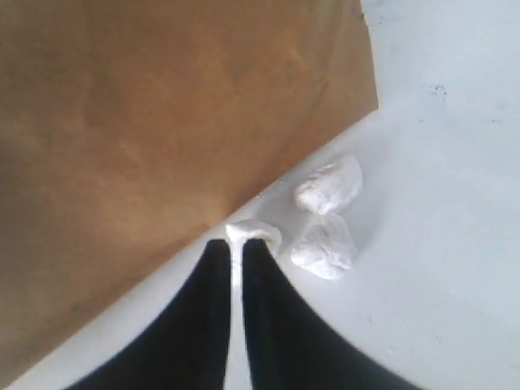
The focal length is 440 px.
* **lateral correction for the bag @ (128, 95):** Left.
